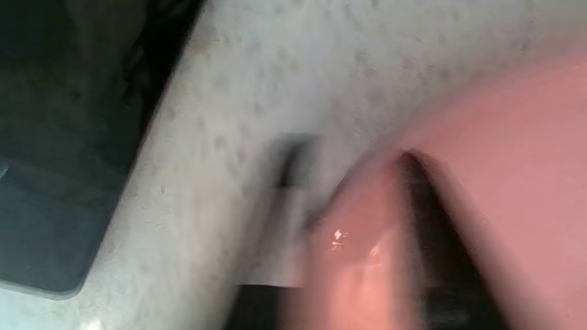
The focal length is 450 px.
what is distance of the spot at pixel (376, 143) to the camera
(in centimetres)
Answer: 13 cm
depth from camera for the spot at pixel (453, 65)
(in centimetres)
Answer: 12 cm
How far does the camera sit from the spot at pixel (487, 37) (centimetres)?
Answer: 12 cm
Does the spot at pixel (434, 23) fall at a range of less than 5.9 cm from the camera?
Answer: no
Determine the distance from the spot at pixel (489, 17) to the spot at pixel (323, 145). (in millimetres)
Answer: 58 mm
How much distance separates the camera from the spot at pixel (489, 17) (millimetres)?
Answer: 121 mm
